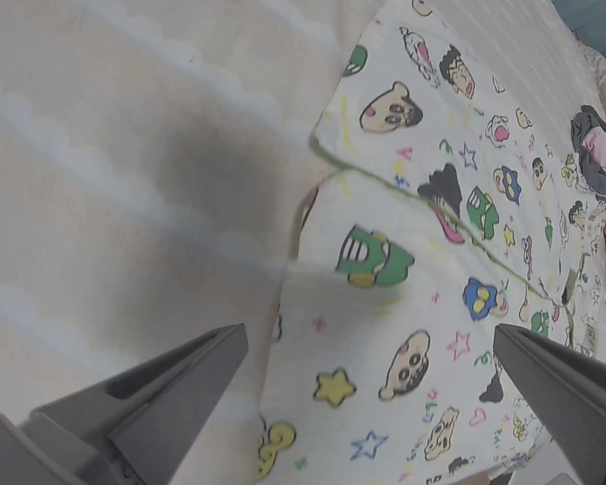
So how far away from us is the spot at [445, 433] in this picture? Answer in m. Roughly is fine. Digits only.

0.17

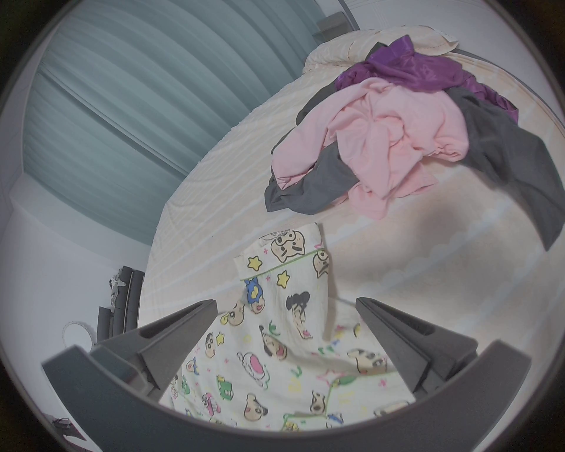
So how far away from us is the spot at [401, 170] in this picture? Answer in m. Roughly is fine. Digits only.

0.13

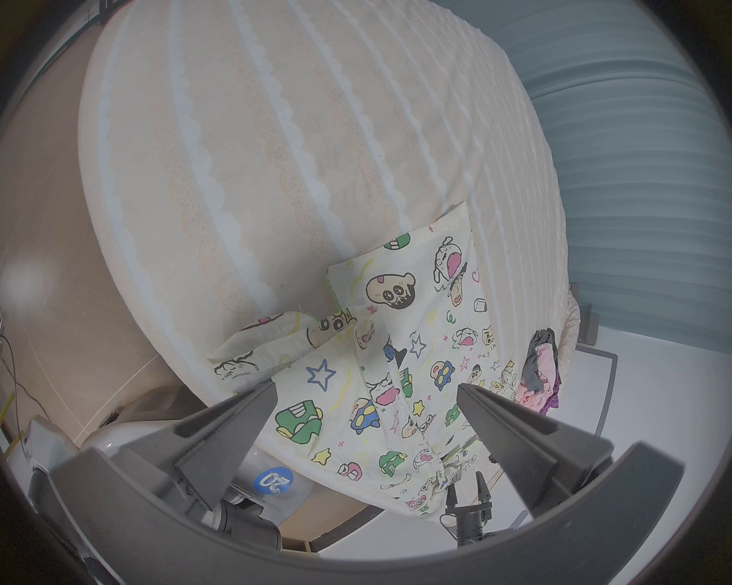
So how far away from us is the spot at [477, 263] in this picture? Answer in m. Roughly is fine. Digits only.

0.27

